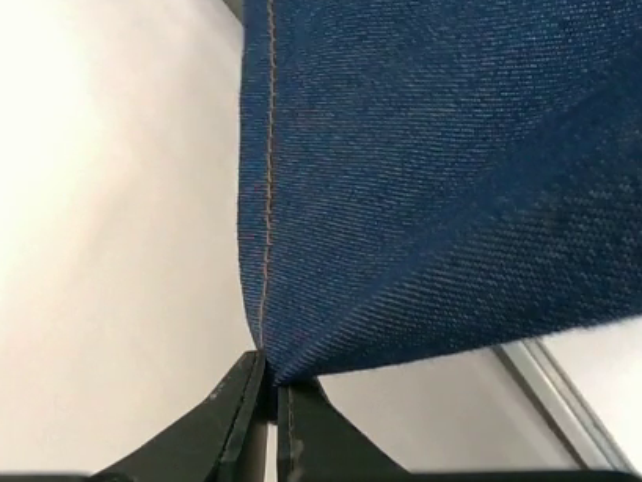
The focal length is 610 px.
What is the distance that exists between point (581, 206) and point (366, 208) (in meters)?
0.041

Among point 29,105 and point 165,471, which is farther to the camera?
point 29,105

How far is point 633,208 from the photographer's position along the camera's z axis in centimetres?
9.0

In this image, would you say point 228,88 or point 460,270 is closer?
point 460,270

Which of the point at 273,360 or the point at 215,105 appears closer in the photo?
the point at 273,360

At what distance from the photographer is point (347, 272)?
119 mm

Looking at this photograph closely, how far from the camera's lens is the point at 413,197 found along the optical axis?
0.117m

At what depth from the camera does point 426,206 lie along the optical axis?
114mm

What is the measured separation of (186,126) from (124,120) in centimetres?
2.4

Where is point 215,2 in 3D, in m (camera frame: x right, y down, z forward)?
(-0.045, -0.100, 0.264)

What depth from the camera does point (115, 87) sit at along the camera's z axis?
0.760 feet

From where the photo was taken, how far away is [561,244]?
94 mm

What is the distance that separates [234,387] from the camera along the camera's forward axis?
4.50 inches

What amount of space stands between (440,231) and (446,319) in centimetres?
1.6

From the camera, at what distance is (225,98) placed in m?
0.255

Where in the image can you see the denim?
(509, 137)

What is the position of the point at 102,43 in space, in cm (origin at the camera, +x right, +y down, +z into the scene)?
(-8.4, -7.6, 23.7)
